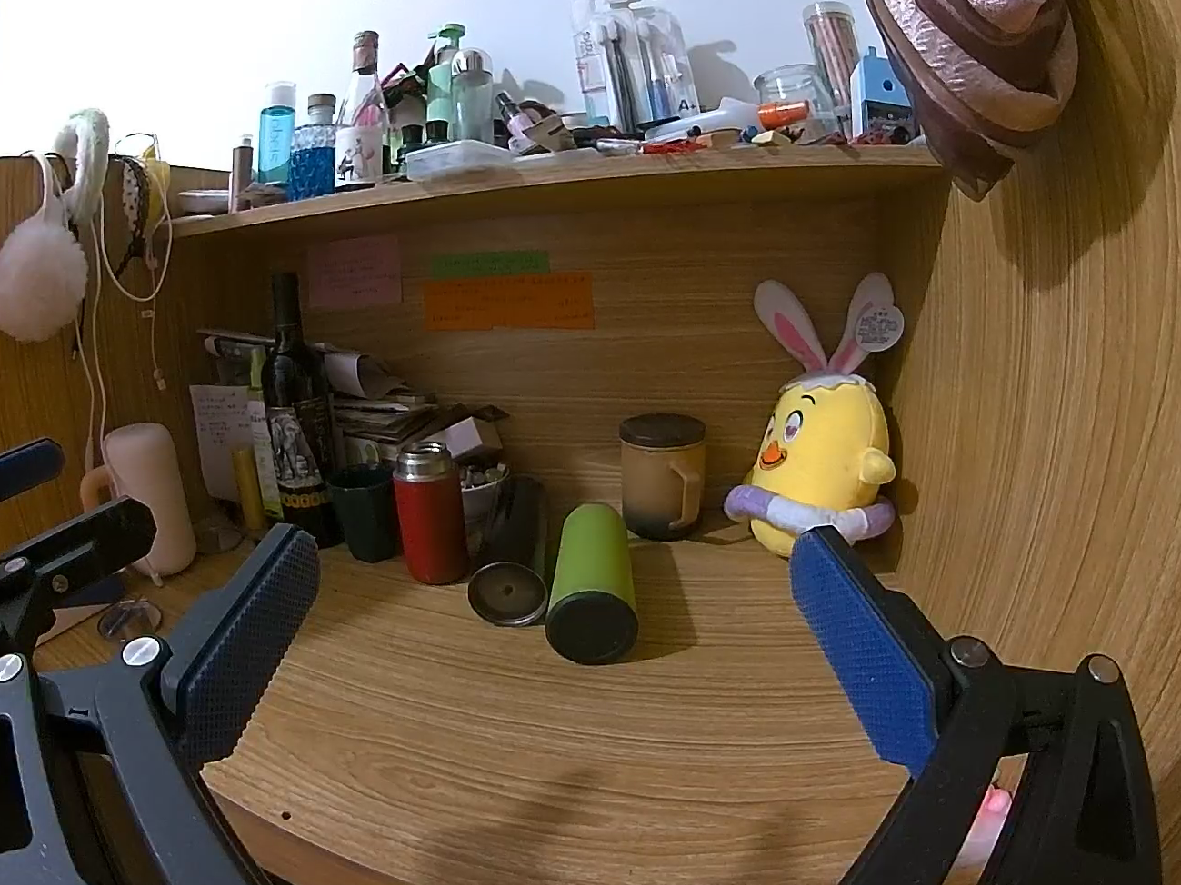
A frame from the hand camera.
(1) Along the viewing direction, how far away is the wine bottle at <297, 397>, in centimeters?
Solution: 53.1 cm
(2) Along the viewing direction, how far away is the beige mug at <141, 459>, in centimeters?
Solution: 44.0 cm
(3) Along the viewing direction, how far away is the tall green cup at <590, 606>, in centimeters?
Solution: 36.5 cm
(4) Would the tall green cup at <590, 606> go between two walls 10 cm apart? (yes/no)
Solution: yes
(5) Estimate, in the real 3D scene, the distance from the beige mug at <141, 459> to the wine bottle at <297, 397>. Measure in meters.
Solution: 0.182 m
